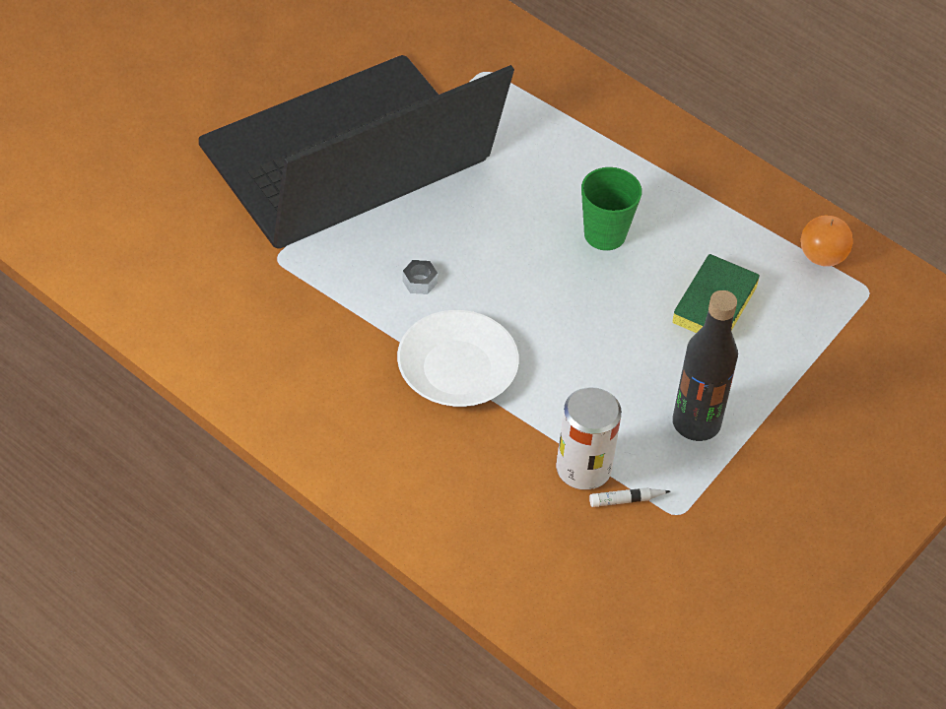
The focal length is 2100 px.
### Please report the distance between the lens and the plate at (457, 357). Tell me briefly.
Estimated at 257cm.

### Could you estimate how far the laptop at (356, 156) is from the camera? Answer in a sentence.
The depth is 257cm.

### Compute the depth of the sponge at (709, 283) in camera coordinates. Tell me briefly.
264cm from the camera.

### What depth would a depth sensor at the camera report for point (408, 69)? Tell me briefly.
Roughly 286cm.

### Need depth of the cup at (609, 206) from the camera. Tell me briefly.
271cm.

